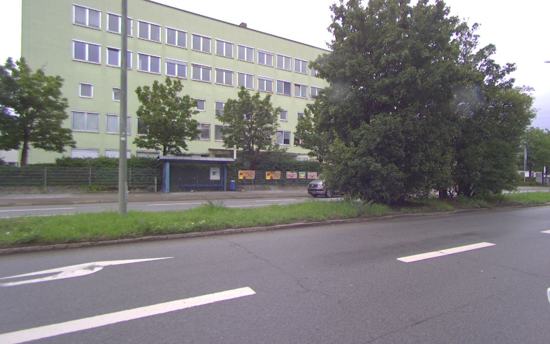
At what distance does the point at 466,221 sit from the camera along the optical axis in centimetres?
911

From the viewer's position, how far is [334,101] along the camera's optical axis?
10.4 metres

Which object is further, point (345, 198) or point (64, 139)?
point (64, 139)

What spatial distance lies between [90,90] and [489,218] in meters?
32.8

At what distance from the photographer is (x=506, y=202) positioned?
1418cm

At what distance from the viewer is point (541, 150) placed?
186 feet

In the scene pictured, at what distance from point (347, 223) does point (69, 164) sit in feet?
65.8

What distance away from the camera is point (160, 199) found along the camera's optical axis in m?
16.9

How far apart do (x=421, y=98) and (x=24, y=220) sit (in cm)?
1149

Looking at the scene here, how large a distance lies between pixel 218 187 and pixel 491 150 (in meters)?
18.5

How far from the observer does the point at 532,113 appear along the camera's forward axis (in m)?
14.0

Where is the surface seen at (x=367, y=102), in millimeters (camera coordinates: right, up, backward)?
(3489, 2499, -11211)

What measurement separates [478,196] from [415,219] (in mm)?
6420

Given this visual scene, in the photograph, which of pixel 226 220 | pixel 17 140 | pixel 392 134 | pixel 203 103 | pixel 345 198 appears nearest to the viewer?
pixel 226 220

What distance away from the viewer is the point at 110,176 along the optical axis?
21.3 meters

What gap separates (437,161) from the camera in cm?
1111

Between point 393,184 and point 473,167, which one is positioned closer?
point 393,184

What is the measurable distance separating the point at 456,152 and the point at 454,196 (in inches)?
93.5

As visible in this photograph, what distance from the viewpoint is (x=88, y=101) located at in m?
28.8

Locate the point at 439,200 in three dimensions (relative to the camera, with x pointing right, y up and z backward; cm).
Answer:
(689, -114, -1258)

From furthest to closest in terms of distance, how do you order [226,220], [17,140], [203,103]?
[203,103], [17,140], [226,220]

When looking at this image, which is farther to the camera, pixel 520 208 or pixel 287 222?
pixel 520 208

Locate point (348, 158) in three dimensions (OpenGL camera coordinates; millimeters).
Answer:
(2596, 463, -10495)
